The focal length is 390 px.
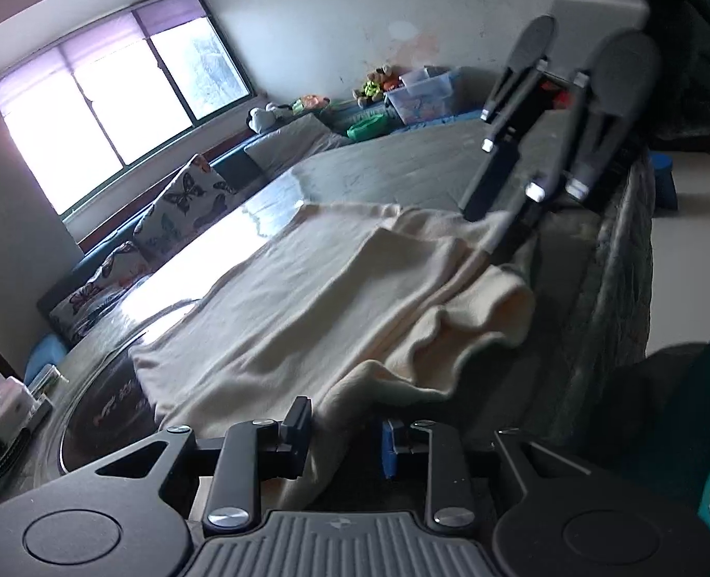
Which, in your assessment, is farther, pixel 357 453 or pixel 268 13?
pixel 268 13

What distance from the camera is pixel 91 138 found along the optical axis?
7.369 feet

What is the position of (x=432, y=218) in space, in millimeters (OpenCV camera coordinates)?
(60, -55, 292)

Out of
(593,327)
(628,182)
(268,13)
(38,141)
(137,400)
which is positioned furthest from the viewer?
(268,13)

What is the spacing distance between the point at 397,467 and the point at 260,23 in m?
3.37

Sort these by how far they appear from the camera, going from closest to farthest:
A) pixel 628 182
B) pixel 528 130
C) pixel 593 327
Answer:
pixel 593 327 → pixel 528 130 → pixel 628 182

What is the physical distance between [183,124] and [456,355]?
328.4 centimetres

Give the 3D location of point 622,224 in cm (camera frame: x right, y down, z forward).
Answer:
(17.8, -4.6, 20.8)

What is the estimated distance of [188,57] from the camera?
2.67 metres

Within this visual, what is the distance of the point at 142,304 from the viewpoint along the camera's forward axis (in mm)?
533

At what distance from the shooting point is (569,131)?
0.15m

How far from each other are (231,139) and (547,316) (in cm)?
287.6

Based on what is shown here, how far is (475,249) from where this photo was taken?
0.760 feet

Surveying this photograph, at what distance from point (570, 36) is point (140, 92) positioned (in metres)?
3.28

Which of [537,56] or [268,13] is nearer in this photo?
[537,56]

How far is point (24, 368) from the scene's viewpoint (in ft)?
4.92

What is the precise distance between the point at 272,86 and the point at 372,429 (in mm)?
3446

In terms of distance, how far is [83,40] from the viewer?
194.8cm

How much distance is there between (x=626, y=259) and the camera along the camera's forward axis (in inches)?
7.54

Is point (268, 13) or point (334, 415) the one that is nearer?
point (334, 415)

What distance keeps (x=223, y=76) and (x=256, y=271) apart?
332.9 cm

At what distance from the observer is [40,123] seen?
191.9 cm

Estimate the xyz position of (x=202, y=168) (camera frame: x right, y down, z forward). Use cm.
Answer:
(-87.0, -70.5, 203.0)
